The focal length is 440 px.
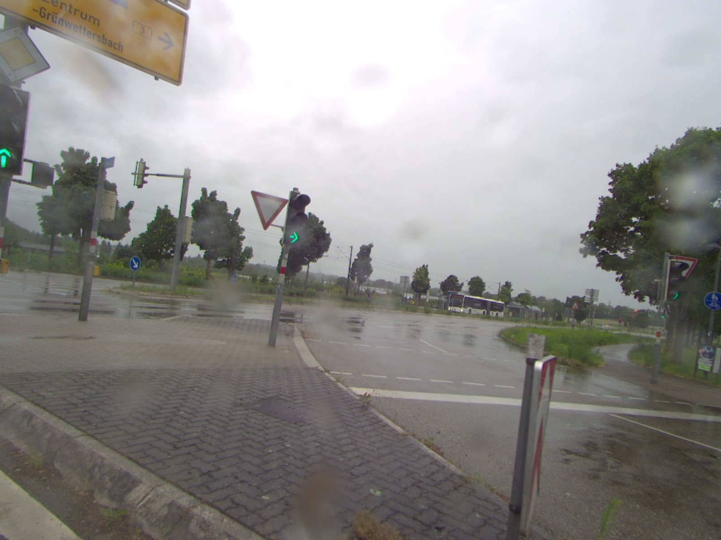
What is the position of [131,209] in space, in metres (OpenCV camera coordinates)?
(-19.63, -4.94, 38.54)

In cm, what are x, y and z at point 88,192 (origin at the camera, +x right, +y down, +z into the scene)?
(-2149, -590, 3570)

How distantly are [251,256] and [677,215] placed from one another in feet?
173

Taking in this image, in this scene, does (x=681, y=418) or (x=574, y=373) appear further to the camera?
(x=574, y=373)

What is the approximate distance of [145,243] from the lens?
179 ft

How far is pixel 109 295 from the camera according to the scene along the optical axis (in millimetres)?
17312

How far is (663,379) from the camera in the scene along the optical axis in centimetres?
1369

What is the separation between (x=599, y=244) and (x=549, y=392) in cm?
1334

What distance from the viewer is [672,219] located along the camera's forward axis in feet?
53.0

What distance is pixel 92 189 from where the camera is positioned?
35.8m

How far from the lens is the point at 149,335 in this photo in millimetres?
8904

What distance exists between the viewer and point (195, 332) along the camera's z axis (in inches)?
401

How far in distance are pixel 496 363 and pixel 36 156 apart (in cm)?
1140

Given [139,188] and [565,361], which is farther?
[139,188]

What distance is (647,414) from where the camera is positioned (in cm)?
810

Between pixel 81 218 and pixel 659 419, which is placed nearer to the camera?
pixel 659 419

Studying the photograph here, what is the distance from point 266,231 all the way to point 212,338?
8.23 feet

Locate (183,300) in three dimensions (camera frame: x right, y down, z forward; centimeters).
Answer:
(-742, 127, 1874)

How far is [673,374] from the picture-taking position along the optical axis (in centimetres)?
1613

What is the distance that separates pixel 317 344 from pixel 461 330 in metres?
14.7

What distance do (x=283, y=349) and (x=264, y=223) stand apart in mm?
2636

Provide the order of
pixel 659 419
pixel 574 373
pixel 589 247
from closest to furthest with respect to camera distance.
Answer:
pixel 659 419 → pixel 574 373 → pixel 589 247

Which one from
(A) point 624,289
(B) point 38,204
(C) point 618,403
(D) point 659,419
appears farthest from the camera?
(B) point 38,204
